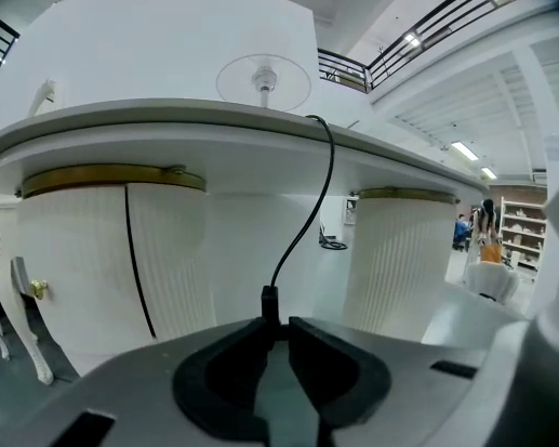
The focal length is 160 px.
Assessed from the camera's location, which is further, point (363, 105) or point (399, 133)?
point (399, 133)

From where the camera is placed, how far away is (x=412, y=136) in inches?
108.50

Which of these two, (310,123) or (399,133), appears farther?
(399,133)

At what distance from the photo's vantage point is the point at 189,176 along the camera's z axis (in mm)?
252

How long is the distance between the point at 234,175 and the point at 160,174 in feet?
0.428

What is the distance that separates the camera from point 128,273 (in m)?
0.152

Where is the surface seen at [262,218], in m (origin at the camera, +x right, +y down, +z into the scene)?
(-0.071, -0.023, 0.676)

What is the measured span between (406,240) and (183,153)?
422 millimetres

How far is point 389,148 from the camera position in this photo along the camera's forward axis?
17.1cm

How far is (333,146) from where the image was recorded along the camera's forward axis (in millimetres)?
141

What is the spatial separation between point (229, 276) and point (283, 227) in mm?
314

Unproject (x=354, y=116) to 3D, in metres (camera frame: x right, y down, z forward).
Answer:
(1.393, -2.022, 2.689)

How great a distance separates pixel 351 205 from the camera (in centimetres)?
353.9

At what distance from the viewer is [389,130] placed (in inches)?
108.78

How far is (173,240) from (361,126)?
3.781m

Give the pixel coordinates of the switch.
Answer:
[270,302]

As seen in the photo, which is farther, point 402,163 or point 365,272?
point 365,272

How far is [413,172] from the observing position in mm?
205
